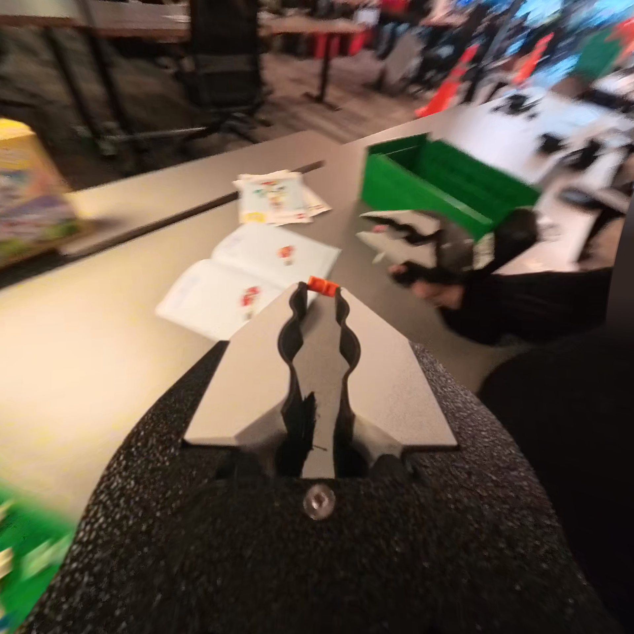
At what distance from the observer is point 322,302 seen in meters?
0.400

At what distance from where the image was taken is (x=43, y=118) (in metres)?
2.097

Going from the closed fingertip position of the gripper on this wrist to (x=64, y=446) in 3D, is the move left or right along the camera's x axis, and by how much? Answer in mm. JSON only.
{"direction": "left", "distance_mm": 238}

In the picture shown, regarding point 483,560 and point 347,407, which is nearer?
point 483,560

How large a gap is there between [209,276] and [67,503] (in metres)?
0.266

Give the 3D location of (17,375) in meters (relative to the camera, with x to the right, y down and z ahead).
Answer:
(-0.318, 0.062, 0.283)

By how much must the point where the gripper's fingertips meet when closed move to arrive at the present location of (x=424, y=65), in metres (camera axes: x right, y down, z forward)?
(1.539, -3.591, 3.668)

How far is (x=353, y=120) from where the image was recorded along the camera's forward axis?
2.982 metres

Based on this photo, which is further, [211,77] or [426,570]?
[211,77]

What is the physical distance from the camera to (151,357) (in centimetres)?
31.4

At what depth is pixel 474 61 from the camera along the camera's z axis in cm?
327.7

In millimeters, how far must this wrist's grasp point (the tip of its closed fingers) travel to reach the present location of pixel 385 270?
337

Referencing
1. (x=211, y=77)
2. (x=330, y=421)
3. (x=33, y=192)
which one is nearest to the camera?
(x=330, y=421)

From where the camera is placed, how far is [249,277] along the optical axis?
1.292 ft

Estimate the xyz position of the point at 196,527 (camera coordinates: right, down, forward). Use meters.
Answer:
(-0.021, 0.037, 0.046)

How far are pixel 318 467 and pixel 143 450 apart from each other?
24.5cm

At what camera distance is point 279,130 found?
254.8 centimetres

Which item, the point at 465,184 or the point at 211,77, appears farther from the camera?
the point at 211,77

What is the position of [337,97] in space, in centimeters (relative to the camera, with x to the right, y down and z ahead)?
(26.7, -278.7, 338.4)

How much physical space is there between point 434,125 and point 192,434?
137.5 centimetres

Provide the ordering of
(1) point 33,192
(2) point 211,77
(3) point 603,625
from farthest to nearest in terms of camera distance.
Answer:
(2) point 211,77, (1) point 33,192, (3) point 603,625

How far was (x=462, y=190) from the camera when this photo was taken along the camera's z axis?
59.6 centimetres

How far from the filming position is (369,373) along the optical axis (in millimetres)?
83

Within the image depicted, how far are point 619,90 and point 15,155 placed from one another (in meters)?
4.084

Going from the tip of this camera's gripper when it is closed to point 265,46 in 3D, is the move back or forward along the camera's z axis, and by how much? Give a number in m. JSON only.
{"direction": "forward", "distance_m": 2.803}

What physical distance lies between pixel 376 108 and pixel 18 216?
4.033m

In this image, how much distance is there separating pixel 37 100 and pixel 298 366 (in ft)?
11.590
